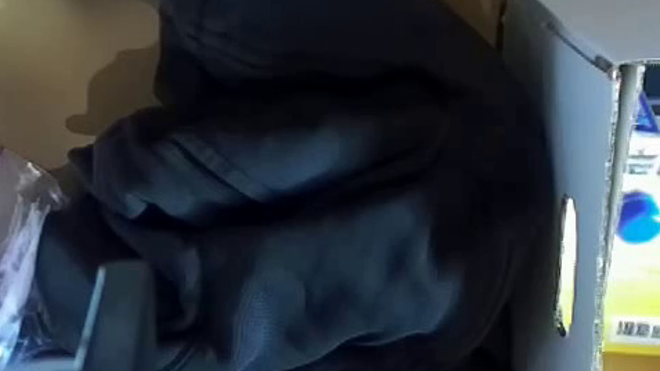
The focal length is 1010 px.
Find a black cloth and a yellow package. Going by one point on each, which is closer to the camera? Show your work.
Black cloth: at (323, 191), depth ≈ 74.0 cm
Yellow package: at (655, 298), depth ≈ 92.0 cm
Depths: 74.0 < 92.0
Closer: black cloth
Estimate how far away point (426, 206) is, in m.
0.72
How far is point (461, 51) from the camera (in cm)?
71.9
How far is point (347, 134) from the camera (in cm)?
72.4
